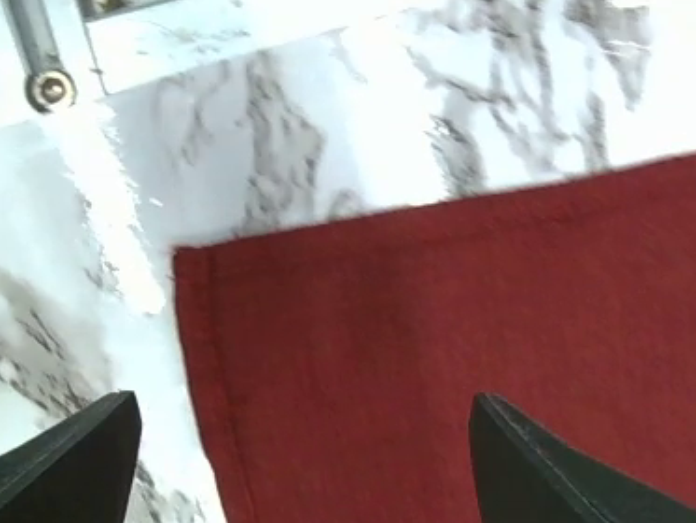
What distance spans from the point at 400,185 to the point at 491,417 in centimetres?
8.1

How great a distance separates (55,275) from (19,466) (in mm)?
102

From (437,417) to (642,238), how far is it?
0.248 feet

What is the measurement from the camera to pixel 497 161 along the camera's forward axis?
198mm

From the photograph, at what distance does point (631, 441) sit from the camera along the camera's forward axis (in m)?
0.21

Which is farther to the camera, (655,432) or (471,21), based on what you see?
(655,432)

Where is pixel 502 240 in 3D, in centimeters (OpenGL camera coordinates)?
(4.2, 0.6, -20.1)

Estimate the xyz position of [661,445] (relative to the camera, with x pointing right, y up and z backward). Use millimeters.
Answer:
(93, -55, -214)

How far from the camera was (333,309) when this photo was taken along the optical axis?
20.1cm

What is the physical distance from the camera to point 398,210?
19.8cm

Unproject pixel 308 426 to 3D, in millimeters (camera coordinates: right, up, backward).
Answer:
(-11, -47, -205)

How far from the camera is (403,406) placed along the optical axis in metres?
0.21

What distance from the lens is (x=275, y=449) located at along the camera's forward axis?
20.6 centimetres

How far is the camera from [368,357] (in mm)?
204

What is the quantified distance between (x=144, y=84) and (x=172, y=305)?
0.06 meters

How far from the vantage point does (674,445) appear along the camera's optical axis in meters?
0.21

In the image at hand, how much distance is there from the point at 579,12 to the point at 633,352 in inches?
3.69

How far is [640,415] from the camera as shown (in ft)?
0.69

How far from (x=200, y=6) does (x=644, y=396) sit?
6.58 inches

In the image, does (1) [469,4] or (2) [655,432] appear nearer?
(1) [469,4]

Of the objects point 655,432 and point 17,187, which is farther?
point 655,432
